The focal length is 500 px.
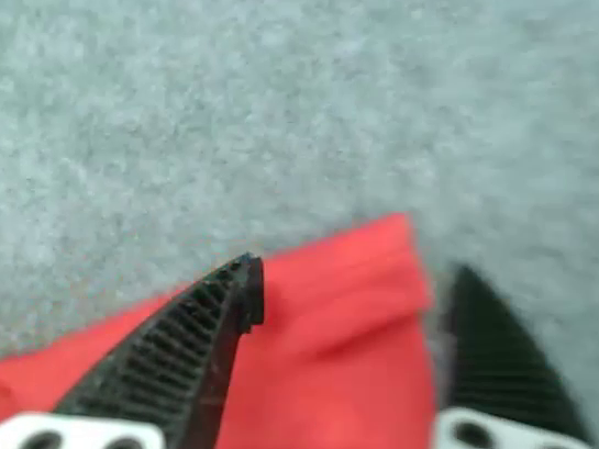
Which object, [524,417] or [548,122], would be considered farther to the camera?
[548,122]

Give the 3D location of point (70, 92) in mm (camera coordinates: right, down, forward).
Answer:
(-67, -38, 144)

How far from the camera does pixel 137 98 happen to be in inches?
5.70

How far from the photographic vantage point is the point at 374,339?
15.1cm

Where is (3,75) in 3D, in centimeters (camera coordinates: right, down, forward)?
(-8.5, -4.3, 14.2)

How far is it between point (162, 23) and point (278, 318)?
93 mm

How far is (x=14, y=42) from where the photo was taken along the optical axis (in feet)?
0.463

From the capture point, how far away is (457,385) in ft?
0.287

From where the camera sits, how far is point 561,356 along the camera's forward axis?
16.1cm

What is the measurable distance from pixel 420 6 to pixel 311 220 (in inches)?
2.79

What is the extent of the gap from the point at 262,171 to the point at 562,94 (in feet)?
0.306

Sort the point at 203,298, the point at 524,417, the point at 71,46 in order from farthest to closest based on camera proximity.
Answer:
the point at 71,46 > the point at 203,298 > the point at 524,417

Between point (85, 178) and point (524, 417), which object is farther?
point (85, 178)

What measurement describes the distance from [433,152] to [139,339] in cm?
10.0

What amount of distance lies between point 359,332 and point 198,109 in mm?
81

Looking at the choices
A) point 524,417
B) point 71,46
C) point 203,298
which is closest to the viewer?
point 524,417

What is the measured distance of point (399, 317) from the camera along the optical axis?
0.147m

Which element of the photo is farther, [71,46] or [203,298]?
[71,46]

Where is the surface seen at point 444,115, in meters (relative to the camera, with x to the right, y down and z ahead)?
(0.044, -0.033, 0.150)

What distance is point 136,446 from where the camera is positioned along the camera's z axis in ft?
0.241

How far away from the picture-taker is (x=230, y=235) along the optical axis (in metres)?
0.151

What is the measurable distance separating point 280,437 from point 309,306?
0.132ft

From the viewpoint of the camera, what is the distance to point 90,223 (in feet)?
0.486
